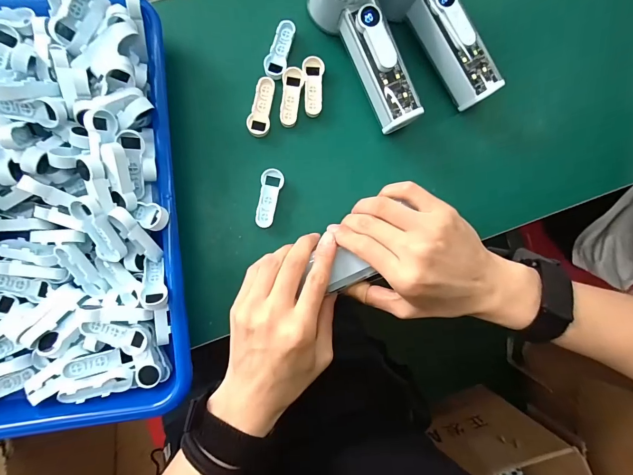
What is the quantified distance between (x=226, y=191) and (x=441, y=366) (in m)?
1.11

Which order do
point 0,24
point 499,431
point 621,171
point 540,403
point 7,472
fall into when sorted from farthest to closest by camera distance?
point 540,403, point 499,431, point 7,472, point 621,171, point 0,24

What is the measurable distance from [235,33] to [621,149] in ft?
1.37

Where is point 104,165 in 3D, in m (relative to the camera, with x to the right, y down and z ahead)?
(-0.151, -0.051, 0.231)

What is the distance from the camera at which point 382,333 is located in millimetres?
616

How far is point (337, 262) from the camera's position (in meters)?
0.26

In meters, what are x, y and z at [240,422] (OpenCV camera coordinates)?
(-0.052, 0.127, 0.223)

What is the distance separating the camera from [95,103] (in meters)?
0.24

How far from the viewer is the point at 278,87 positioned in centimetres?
28.7

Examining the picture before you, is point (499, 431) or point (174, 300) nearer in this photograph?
point (174, 300)

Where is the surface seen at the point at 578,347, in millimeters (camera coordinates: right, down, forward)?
(183, 77, 228)

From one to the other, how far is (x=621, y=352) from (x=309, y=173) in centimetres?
26.1

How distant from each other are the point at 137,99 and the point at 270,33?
136mm

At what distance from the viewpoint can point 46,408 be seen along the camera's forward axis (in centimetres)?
25.0

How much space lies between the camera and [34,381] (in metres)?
0.25

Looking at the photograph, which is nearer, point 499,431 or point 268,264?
point 268,264

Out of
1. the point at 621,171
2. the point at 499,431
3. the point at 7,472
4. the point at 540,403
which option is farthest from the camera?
the point at 540,403

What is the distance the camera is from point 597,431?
77.6 centimetres

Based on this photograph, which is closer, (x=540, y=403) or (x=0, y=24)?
(x=0, y=24)

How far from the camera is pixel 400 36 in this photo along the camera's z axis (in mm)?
302

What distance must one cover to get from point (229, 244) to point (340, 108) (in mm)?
157

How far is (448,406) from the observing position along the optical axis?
3.321 feet

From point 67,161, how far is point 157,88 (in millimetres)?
85
